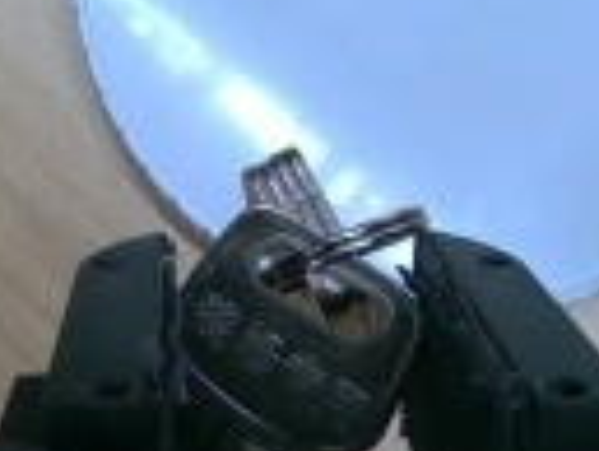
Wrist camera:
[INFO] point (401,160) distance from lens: 230 millimetres.
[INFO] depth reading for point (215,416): 93 millimetres.
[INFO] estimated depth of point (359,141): 230 millimetres.
